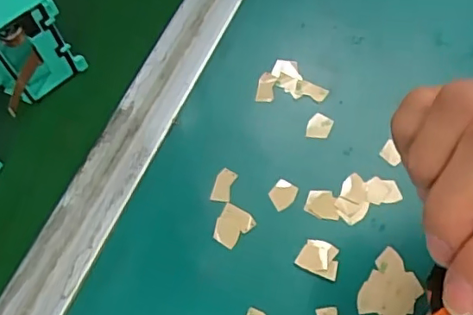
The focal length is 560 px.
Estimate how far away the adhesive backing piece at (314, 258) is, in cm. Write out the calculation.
Edges: (295, 259), (336, 275)
True size ≈ 2.5 cm
Apparent size = √((336 − 295)² + (275 − 259)²) = 44 px
Distance = focal length × true size / apparent size = 560 × 2.5 / 44 = 31.8 cm
